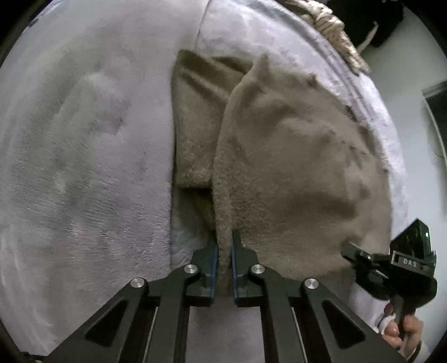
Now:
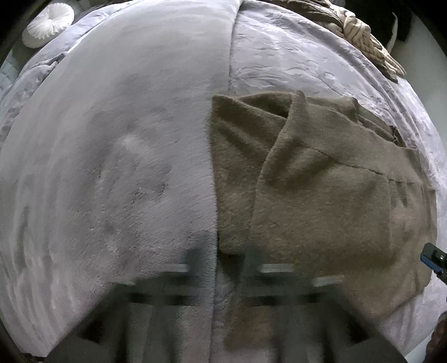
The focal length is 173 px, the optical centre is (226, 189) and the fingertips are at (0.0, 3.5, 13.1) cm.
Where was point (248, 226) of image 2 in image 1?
[210, 157]
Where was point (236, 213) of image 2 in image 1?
[196, 144]
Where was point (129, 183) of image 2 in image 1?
[88, 115]
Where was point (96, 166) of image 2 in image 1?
[56, 100]
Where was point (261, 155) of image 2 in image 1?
[221, 98]
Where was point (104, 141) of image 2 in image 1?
[65, 78]
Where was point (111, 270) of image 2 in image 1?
[56, 213]
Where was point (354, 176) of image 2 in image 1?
[310, 127]
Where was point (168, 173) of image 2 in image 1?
[128, 108]
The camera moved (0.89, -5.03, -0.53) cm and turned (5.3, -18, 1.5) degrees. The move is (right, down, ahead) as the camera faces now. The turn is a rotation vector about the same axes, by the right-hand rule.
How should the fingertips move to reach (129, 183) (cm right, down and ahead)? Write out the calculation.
In image 1: (88, 115)
Lens distortion: too large to triangulate
Depth by eye ≈ 16.6 cm
Right of the camera ≈ -10.5 cm
Down from the camera ≈ -0.7 cm
Offset = (right, down, depth) - fingertips = (-10.5, -0.7, 16.6) - (0.0, 3.5, 13.1) = (-10.5, -4.2, 3.5) cm
Would closing now pinch that exact spot? no
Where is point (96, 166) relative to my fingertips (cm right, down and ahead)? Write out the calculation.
In image 1: (56, 100)
Lens distortion: too large to triangulate
Depth by eye ≈ 16.8 cm
Right of the camera ≈ -16.2 cm
Down from the camera ≈ -3.0 cm
Offset = (right, down, depth) - fingertips = (-16.2, -3.0, 16.8) - (0.0, 3.5, 13.1) = (-16.2, -6.5, 3.7) cm
Would closing now pinch that exact spot? no
